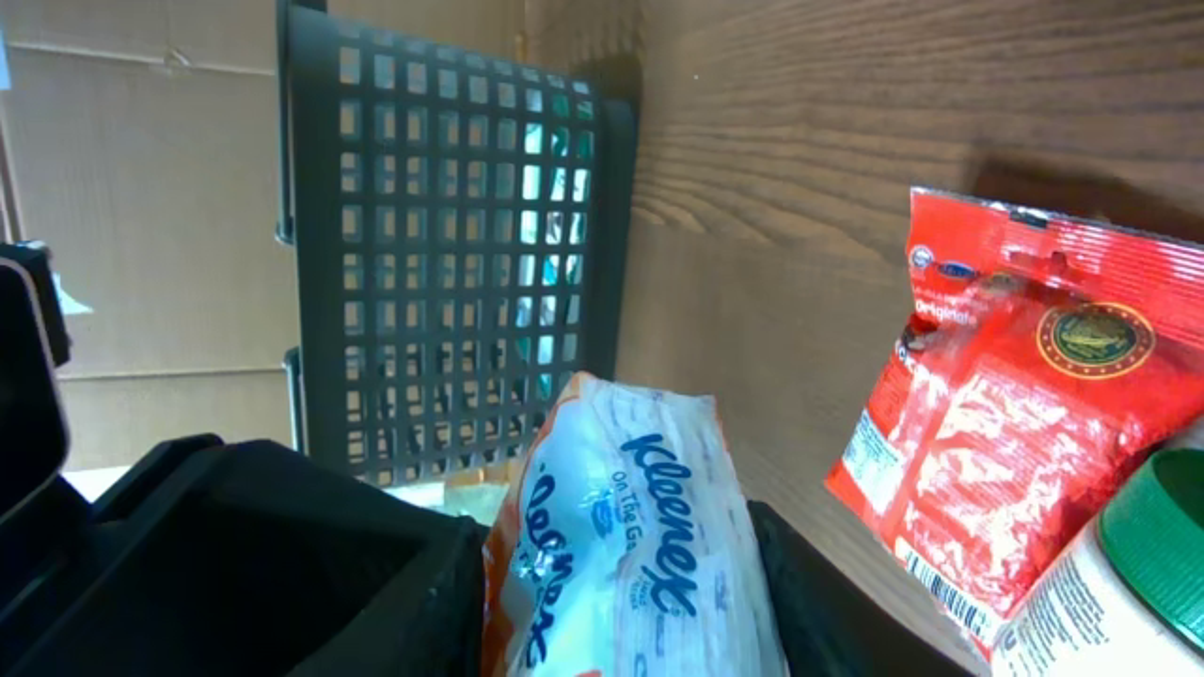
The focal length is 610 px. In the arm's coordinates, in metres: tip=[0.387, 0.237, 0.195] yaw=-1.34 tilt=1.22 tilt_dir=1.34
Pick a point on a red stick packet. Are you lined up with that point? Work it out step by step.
Red stick packet: at (1043, 377)
Going straight down, the gripper lands at: (1164, 479)
Offset right in the image ≈ -0.040 m
Offset up in the image ≈ 0.024 m
Image right, in the arm's axes = (cos(yaw), sin(yaw)) = (cos(-1.34), sin(-1.34)) = (0.229, -0.973)
Image up, in the arm's axes = (-sin(yaw), cos(yaw)) = (0.973, 0.229)
Move = offset right * image right + offset up * image up = -0.040 * (0.229, -0.973) + 0.024 * (0.973, 0.229) = (0.014, 0.044) m
New position = tip + move = (0.387, 0.237) + (0.014, 0.044) = (0.401, 0.281) m
Length of the move = sqrt(0.014^2 + 0.044^2) = 0.046 m
Lined up (within 0.02 m)? 0.046 >= 0.02, so no
